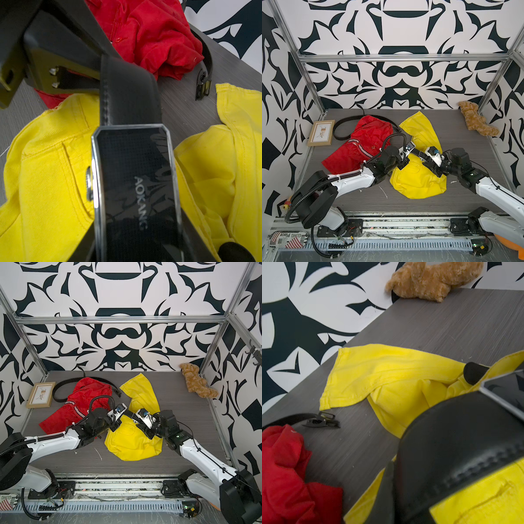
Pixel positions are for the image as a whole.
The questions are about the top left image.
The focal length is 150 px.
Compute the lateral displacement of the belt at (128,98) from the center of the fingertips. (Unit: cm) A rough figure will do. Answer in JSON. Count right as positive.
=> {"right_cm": -1}
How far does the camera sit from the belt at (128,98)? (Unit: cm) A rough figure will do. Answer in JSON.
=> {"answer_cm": 8}
